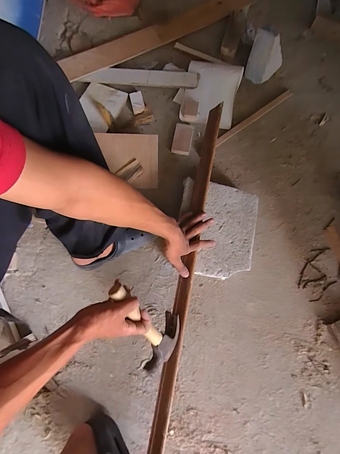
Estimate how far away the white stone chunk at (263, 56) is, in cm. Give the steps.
Edges: (270, 30), (255, 84)
Real size ~ 17.8 cm
Size in pixels = sqrt((270 - 255)**2 + (84 - 30)**2) = 56 px
Focal length ~ 230 px
Distance = focal length * real size / size in pixels = 230 * 17.8 / 56 = 73.1 cm
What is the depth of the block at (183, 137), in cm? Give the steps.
Edges: (185, 124), (179, 154)
Real size ~ 9.8 cm
Size in pixels = sqrt((185 - 179)**2 + (154 - 124)**2) = 31 px
Distance = focal length * real size / size in pixels = 230 * 9.8 / 31 = 72.7 cm
